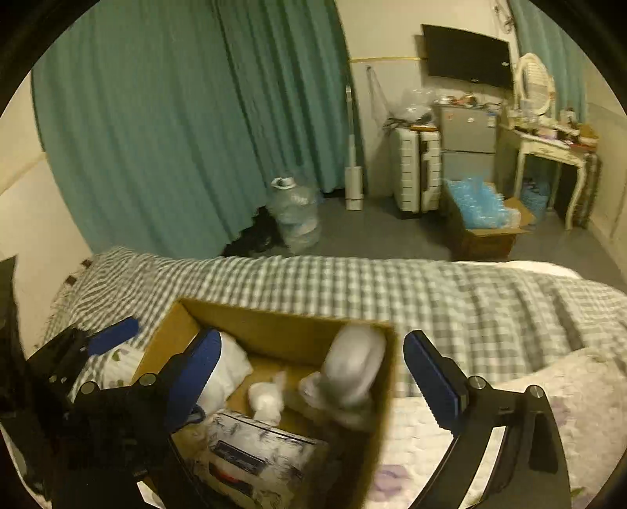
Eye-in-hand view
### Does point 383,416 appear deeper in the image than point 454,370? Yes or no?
yes

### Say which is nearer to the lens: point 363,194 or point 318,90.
point 318,90

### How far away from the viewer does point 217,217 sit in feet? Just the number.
4.7

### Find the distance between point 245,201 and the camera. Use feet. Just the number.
5.7

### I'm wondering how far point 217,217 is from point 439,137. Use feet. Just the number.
4.8

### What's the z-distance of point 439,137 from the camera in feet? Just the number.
3.7

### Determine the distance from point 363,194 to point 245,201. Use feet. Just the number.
3.1

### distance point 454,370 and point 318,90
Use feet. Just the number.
6.3

